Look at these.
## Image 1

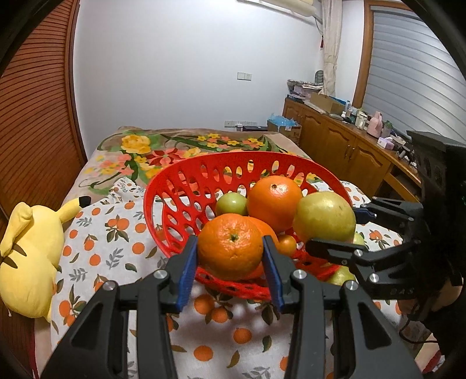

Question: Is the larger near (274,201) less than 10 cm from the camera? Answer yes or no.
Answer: No.

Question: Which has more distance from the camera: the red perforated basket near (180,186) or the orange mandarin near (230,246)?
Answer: The red perforated basket.

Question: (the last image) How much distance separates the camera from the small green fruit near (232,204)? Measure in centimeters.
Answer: 25.2 cm.

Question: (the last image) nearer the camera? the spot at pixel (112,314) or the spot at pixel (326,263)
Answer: The spot at pixel (112,314).

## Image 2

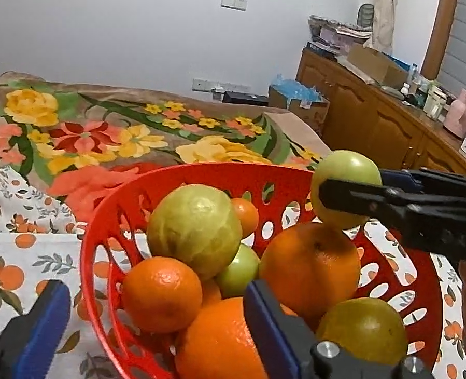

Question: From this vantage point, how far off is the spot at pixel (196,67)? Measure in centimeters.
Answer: 201.2 cm.

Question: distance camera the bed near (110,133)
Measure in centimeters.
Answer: 96.4 cm.

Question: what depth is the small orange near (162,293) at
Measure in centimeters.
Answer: 15.7 cm.

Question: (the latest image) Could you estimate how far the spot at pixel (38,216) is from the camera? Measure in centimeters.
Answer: 55.5 cm.

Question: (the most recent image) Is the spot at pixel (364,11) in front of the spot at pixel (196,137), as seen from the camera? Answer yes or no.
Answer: No.

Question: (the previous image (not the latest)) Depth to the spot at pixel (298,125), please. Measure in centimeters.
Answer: 179.3 cm.

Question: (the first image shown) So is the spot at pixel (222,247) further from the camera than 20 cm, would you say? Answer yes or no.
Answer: No.

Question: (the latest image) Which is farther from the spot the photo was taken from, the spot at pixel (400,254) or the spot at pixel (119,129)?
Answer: The spot at pixel (119,129).

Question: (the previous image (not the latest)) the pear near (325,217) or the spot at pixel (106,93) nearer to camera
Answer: The pear near (325,217).

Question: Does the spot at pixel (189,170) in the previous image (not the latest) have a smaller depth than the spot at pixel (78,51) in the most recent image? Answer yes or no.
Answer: Yes.

